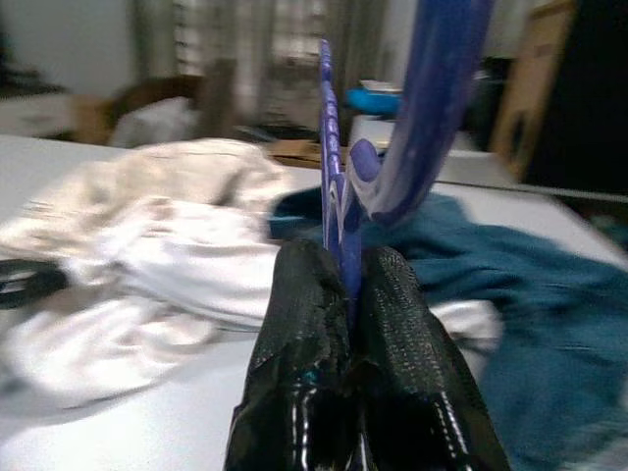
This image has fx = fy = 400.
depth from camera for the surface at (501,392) ~260 mm
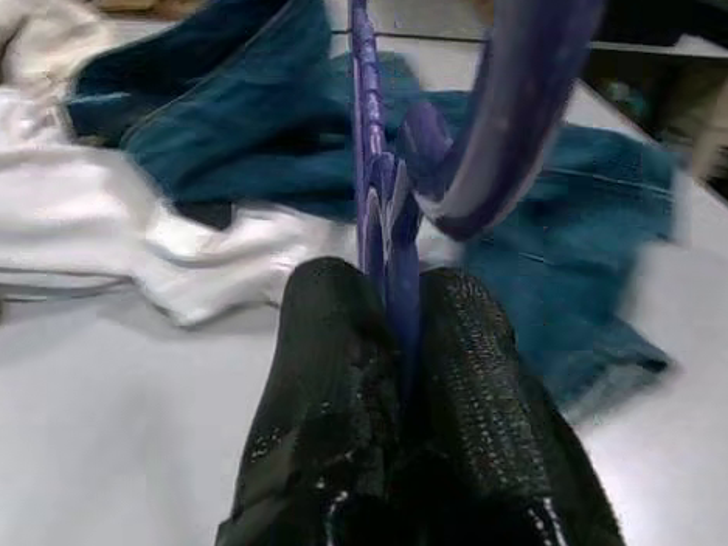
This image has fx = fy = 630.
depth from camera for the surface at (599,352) ~283 mm
